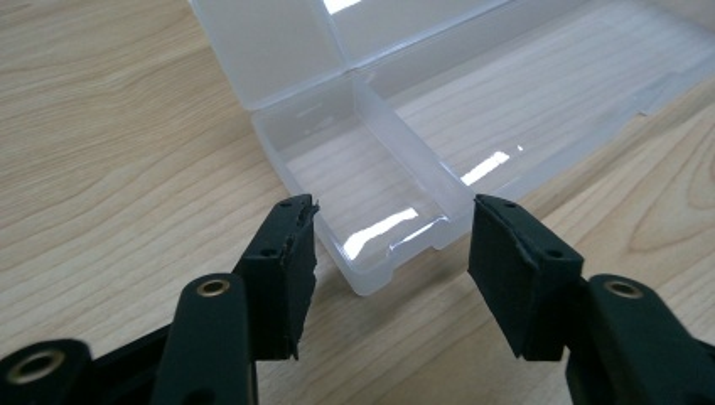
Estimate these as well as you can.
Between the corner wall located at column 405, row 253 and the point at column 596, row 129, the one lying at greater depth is the point at column 596, row 129.
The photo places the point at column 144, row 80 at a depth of 17.0 cm.
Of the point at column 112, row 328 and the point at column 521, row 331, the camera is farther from the point at column 112, row 328.
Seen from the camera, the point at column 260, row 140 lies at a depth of 14.4 cm.
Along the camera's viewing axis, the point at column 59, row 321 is 11.1 cm out.
